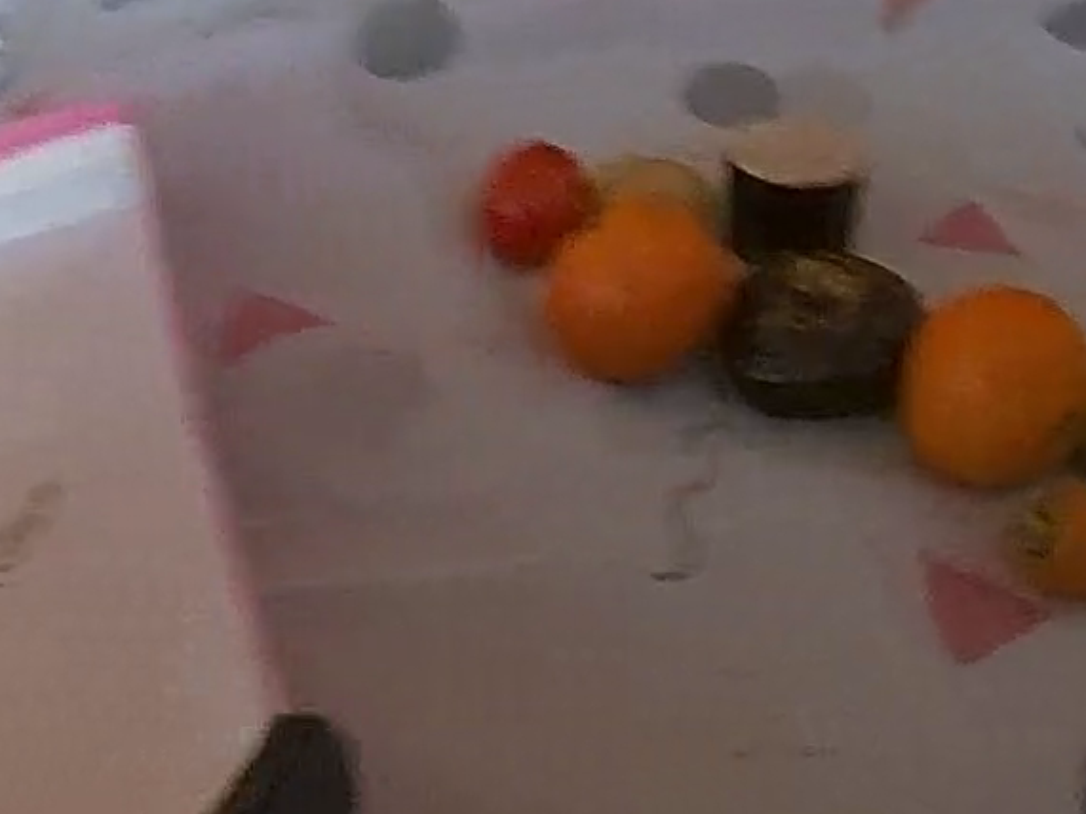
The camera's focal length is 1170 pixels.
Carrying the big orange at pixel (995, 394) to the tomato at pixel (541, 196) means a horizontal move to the left in the frame.
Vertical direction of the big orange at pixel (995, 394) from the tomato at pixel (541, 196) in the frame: down
